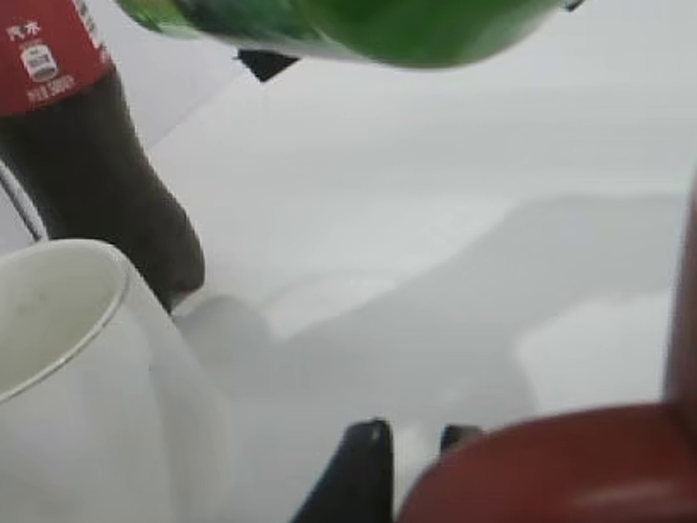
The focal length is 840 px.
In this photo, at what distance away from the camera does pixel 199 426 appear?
0.280 m

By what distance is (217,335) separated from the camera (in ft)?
1.229

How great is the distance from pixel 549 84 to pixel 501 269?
0.586ft

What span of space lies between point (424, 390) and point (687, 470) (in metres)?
0.242

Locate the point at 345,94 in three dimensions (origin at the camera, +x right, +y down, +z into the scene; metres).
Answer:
(-0.002, -0.111, 0.559)

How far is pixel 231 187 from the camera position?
1.612 feet

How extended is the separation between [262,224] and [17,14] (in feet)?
0.530

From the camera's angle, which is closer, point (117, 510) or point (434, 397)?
point (117, 510)

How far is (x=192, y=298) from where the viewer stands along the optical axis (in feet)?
1.333

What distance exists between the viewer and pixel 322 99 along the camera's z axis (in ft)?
1.841

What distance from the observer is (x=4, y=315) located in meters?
0.300

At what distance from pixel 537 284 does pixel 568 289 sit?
0.014 meters

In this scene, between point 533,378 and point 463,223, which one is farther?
point 463,223

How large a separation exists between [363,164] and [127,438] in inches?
9.96

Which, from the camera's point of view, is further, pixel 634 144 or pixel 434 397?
pixel 634 144

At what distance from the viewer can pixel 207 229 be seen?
0.457 m

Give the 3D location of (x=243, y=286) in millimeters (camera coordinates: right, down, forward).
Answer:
(-50, 12, 402)

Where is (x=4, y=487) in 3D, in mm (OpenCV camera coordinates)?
(-94, 62, 239)

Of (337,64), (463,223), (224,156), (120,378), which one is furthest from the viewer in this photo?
(337,64)

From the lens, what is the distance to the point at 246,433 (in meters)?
0.318

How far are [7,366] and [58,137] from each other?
0.100m

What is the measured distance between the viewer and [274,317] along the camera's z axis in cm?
37.5

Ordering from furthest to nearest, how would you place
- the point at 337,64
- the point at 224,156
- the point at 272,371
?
1. the point at 337,64
2. the point at 224,156
3. the point at 272,371
